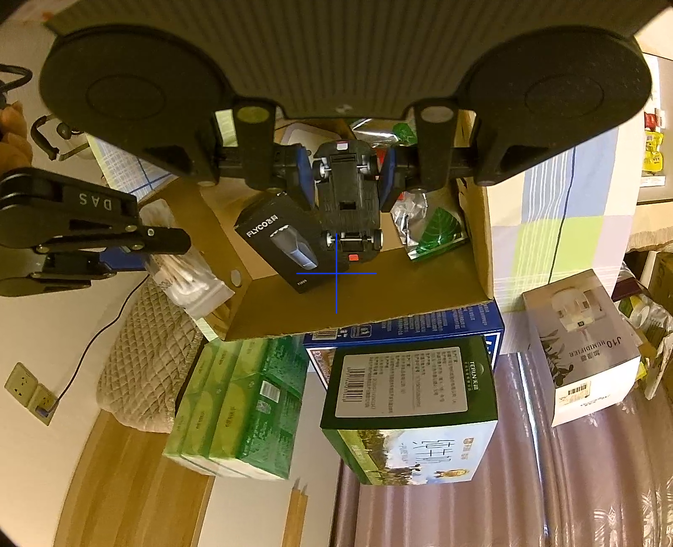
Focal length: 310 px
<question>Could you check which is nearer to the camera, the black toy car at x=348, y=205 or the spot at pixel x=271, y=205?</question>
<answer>The black toy car at x=348, y=205.</answer>
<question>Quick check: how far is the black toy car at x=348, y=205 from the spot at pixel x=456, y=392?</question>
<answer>Approx. 10.5 in.</answer>
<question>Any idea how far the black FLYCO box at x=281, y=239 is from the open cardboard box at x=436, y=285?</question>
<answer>Approx. 7.1 in.</answer>
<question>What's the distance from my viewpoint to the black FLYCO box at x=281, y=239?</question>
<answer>Approx. 13.7 in.</answer>
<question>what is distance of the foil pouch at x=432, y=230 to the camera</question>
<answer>Approx. 13.8 in.</answer>
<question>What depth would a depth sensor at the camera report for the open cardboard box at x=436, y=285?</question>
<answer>Approx. 13.2 in.</answer>
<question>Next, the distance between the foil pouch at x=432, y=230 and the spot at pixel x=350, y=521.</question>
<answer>Approx. 46.8 in.</answer>
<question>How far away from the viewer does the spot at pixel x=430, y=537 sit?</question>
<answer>Approx. 34.4 in.</answer>
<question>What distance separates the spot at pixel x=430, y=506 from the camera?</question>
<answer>Approx. 38.7 in.</answer>
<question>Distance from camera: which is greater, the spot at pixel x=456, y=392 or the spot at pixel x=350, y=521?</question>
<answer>The spot at pixel x=350, y=521.</answer>
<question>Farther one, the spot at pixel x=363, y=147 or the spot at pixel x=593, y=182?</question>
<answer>The spot at pixel x=593, y=182.</answer>
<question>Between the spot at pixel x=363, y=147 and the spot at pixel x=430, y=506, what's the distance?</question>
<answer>Approx. 52.1 in.</answer>
